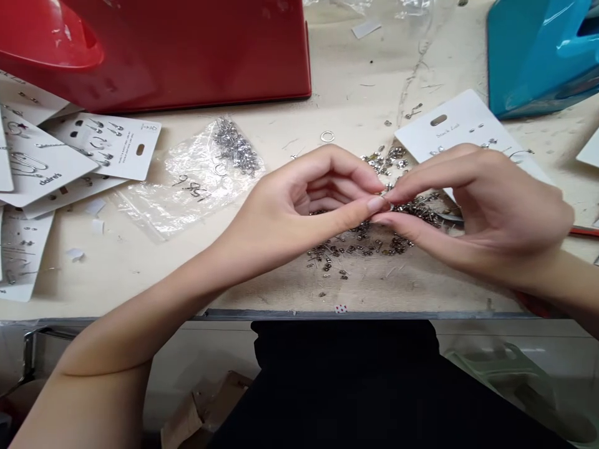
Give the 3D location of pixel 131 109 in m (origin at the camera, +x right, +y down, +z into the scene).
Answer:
(-0.152, -0.138, 0.180)

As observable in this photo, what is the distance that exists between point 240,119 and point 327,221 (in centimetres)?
16.1

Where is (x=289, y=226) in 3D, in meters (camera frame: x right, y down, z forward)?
(-0.005, 0.002, 0.104)

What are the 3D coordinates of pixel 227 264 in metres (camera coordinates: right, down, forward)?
(-0.040, 0.029, 0.109)

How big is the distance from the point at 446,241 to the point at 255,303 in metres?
0.190

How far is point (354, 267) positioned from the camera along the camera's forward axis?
194 mm

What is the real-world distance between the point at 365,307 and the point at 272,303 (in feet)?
0.314

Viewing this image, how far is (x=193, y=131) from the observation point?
18.6 centimetres

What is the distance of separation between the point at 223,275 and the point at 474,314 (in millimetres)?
245

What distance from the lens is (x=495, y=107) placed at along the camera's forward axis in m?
0.158

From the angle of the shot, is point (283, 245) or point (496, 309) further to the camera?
point (496, 309)

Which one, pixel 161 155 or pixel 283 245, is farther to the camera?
pixel 161 155

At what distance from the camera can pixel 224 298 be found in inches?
8.23

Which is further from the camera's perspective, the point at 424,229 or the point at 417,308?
the point at 417,308

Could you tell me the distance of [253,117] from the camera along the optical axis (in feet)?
0.592

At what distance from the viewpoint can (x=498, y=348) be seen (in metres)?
1.148

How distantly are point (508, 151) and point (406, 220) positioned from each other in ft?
0.456

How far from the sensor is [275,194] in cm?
10.3

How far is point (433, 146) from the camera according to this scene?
16.0cm

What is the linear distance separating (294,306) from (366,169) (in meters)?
0.186

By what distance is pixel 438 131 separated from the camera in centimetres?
15.9
